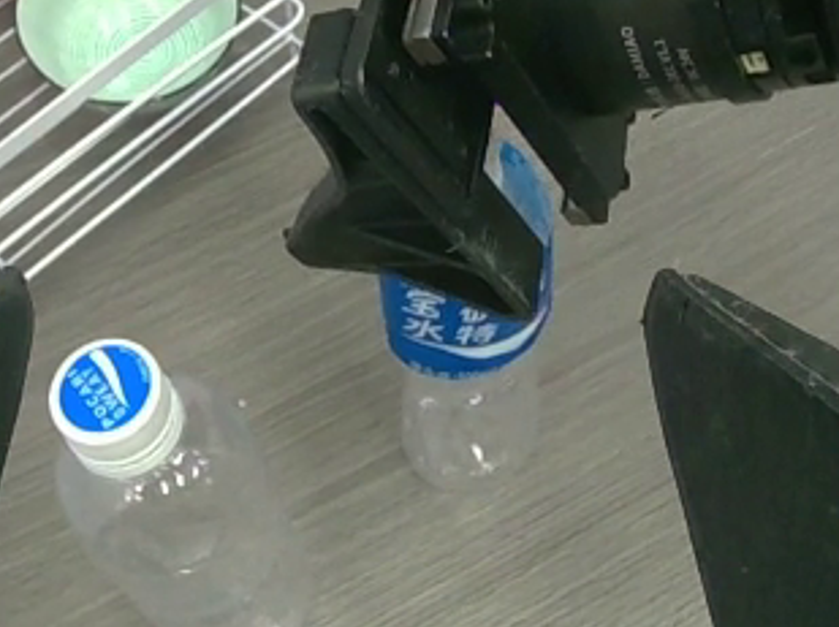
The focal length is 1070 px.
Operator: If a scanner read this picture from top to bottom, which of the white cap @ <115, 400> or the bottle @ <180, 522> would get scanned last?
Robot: the bottle
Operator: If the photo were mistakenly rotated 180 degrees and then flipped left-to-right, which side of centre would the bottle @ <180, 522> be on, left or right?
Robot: left
